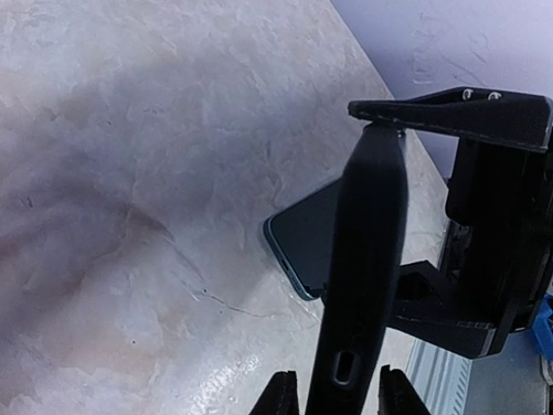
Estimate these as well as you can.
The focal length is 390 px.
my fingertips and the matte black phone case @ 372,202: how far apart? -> My estimate: 0.056 metres.
